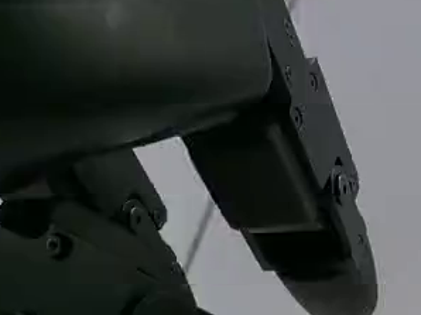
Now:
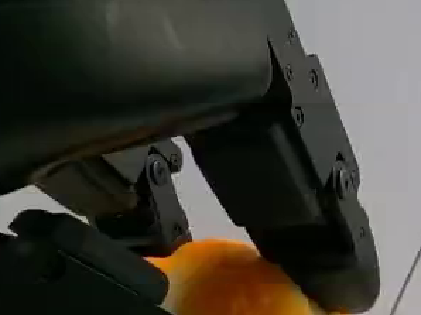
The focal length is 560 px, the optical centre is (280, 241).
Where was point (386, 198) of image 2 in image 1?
out of view
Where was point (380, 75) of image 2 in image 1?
out of view
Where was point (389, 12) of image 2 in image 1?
out of view
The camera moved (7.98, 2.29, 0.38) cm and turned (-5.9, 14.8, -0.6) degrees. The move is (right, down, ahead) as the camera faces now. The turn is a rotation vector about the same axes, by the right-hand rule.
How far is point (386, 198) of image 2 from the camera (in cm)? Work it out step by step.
Same point in image 1: out of view, so can't triangulate
Depth ≈ 45.9 cm
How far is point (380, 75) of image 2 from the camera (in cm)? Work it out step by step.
Same point in image 1: out of view, so can't triangulate
Depth ≈ 44.4 cm
